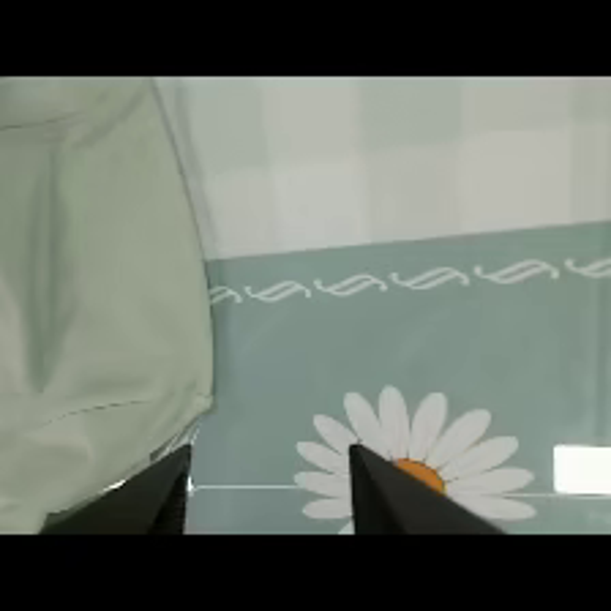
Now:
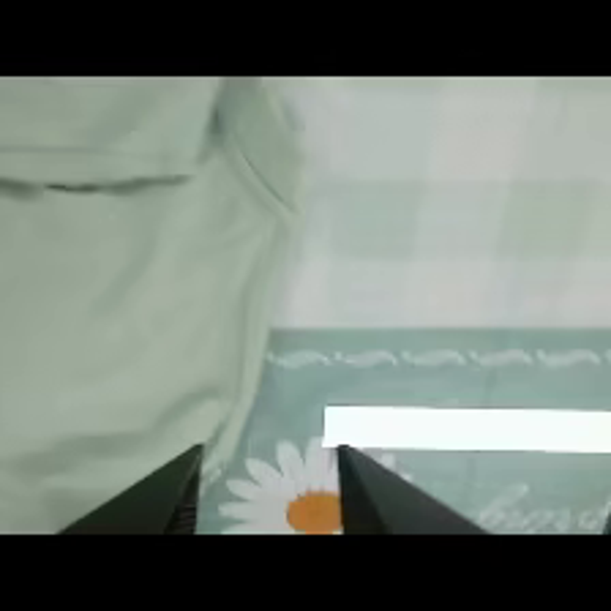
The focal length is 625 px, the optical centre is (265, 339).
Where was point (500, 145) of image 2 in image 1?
out of view
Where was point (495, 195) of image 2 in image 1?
out of view
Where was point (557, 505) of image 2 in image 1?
out of view
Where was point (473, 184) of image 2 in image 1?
out of view
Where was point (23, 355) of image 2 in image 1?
[90, 299]
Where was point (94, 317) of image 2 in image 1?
[145, 255]
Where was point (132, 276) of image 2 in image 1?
[174, 206]
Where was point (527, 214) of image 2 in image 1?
out of view
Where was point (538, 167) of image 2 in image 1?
out of view
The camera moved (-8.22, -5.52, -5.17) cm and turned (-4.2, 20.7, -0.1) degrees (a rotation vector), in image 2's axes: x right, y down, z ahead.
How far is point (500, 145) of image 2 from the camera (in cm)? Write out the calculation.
Match in image 1: out of view, so can't triangulate
Depth by eye ≈ 29.7 cm
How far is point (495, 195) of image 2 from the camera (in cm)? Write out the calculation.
Match in image 1: out of view, so can't triangulate
Depth by eye ≈ 30.8 cm
